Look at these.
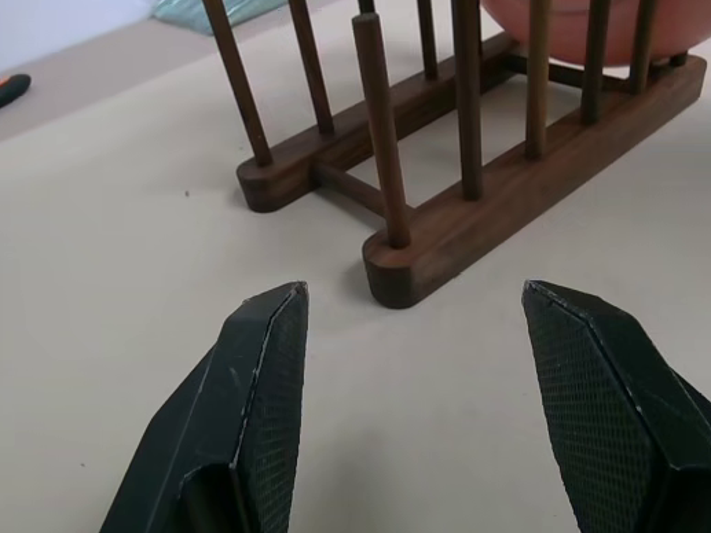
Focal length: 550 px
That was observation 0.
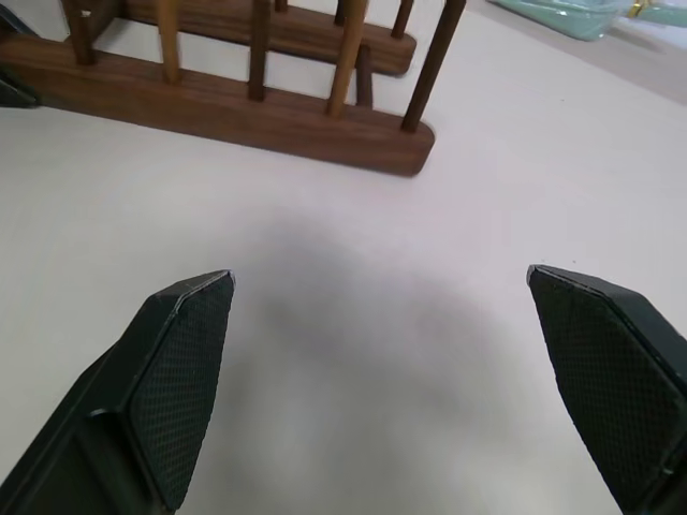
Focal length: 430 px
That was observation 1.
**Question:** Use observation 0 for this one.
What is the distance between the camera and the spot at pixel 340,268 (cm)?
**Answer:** It's roughly 21.2 centimeters from the lens.

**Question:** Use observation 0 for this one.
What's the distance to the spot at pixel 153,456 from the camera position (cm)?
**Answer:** That's 6.3 centimeters.

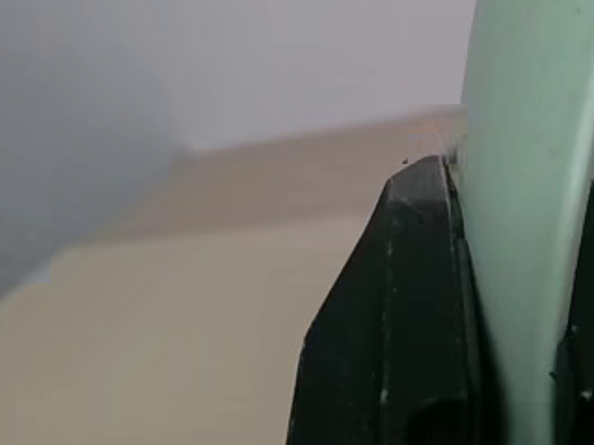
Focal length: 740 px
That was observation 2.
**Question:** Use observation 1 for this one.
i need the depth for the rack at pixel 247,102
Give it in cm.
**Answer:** Its depth is about 18.7 centimeters.

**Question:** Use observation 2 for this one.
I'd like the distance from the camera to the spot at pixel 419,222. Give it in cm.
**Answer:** It's roughly 7.0 centimeters from the lens.

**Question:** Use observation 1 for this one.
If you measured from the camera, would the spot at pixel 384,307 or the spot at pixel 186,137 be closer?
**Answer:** The spot at pixel 384,307 is closer.

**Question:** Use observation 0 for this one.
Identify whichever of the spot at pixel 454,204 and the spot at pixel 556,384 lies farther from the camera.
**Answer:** My answer is the spot at pixel 454,204.

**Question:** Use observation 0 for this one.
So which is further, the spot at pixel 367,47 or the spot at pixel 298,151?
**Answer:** The spot at pixel 298,151, I'd say.

